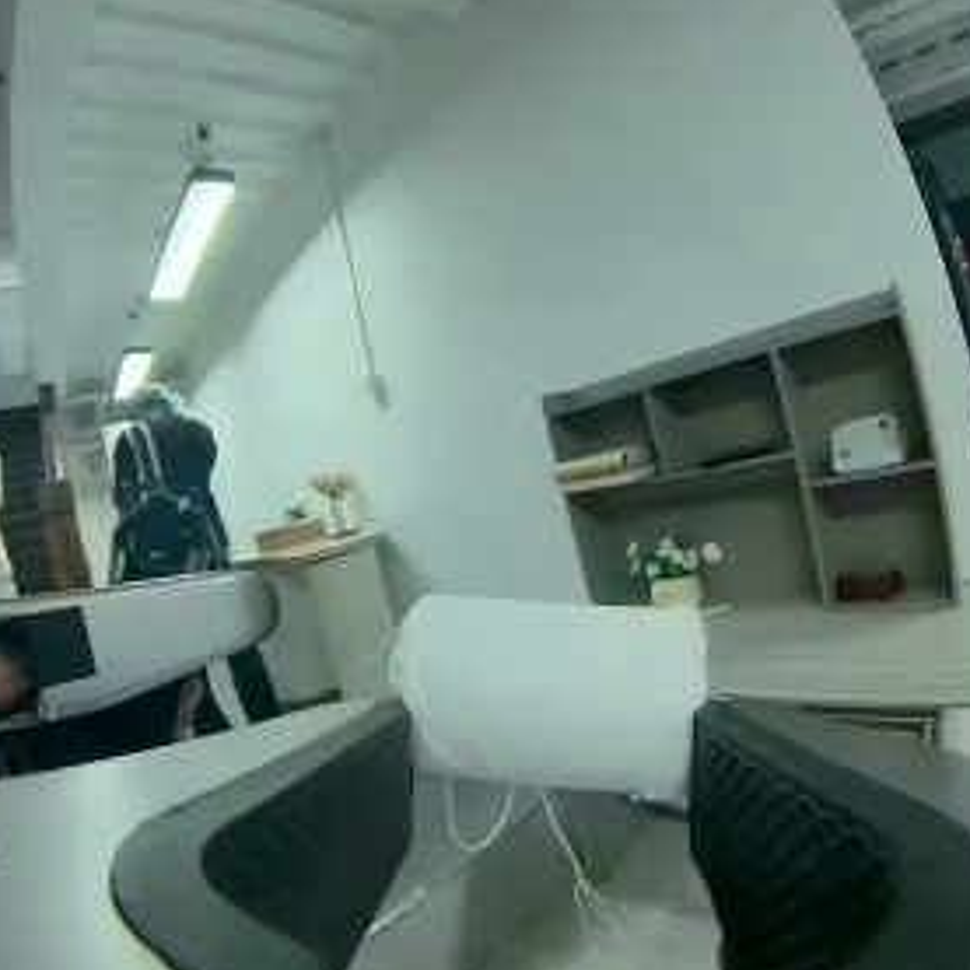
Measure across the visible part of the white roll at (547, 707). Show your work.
True size ≈ 3.4 cm
Endpoints: (543, 785), (554, 603)
Size in pixels = sqrt((554 - 543)^2 + (785 - 603)^2) = 182 px
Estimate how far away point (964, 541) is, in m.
0.88
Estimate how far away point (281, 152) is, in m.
2.14
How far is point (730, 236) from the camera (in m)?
1.10
